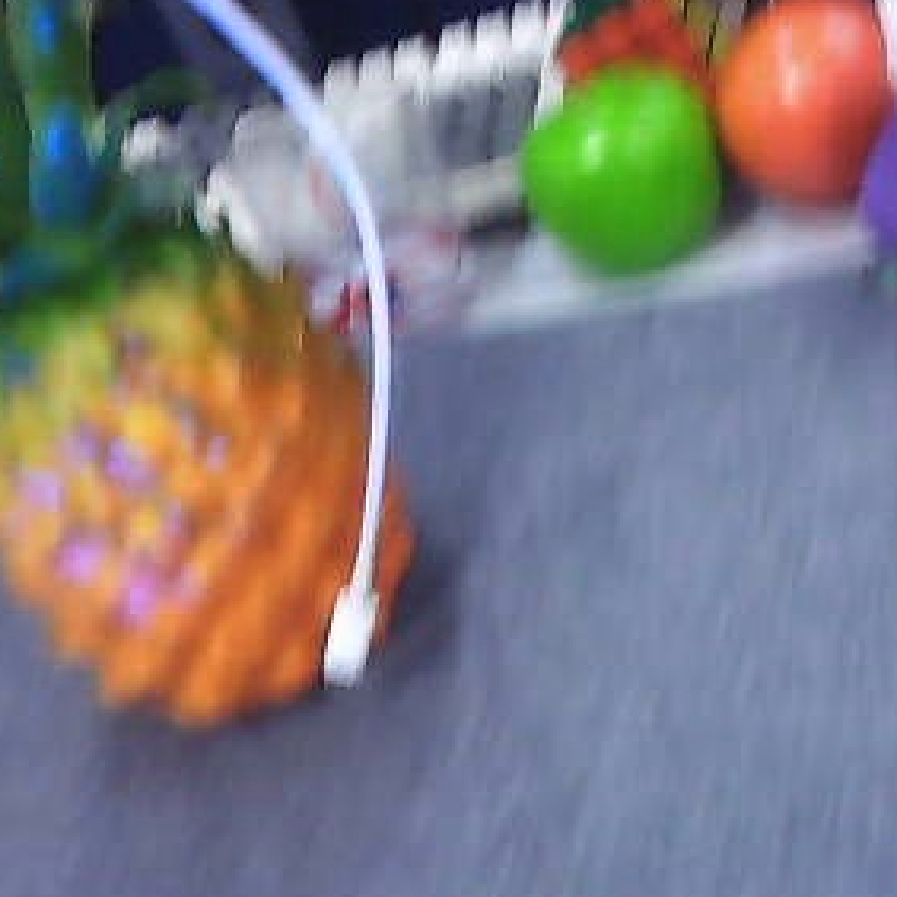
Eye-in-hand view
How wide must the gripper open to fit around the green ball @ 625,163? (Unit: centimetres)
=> approx. 7.8cm
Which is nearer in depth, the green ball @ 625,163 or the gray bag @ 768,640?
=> the gray bag
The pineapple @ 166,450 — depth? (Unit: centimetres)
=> approx. 34.3cm
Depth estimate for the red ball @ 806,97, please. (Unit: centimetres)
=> approx. 53.8cm
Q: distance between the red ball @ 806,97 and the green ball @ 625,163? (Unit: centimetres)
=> approx. 7.2cm
